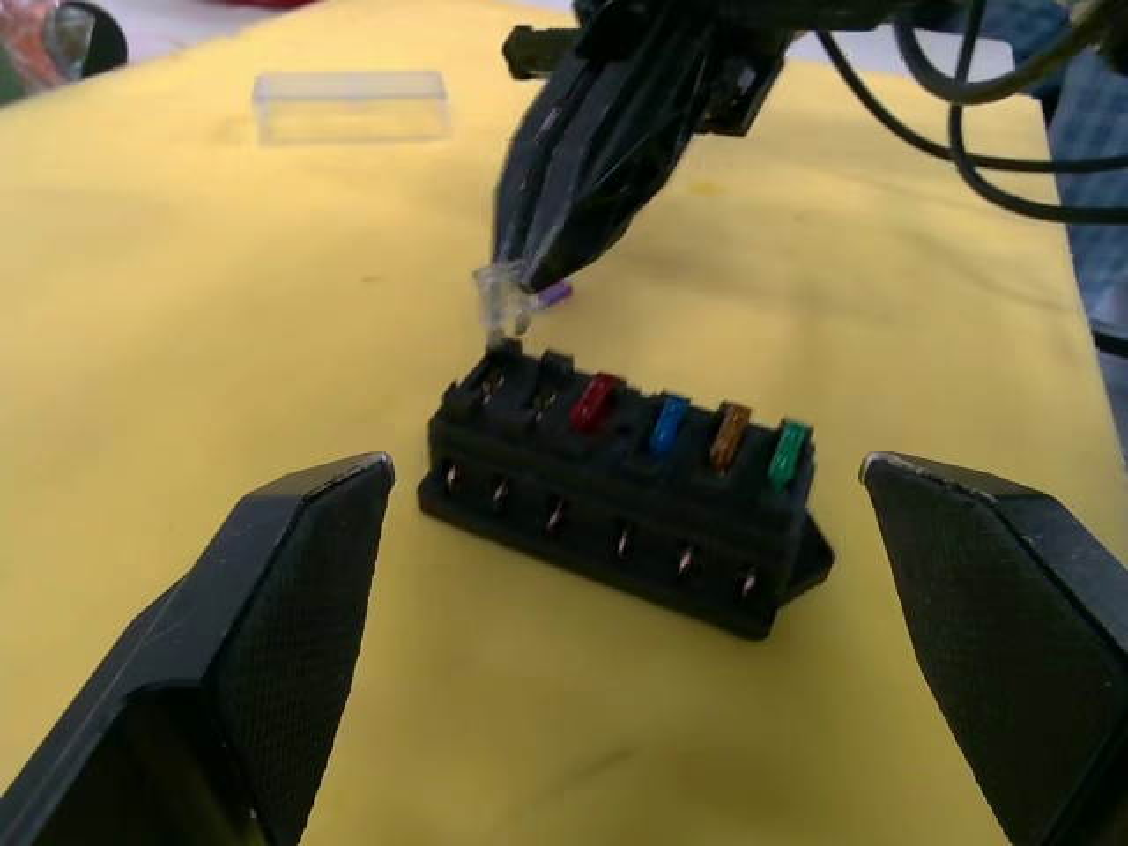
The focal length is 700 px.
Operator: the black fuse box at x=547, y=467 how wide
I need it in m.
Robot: Roughly 0.049 metres.
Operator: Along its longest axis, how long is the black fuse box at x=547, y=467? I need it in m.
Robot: Roughly 0.106 metres.
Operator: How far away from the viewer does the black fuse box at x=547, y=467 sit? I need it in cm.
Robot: Roughly 16.9 centimetres.
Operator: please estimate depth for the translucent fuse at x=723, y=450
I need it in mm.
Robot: Roughly 161 millimetres.
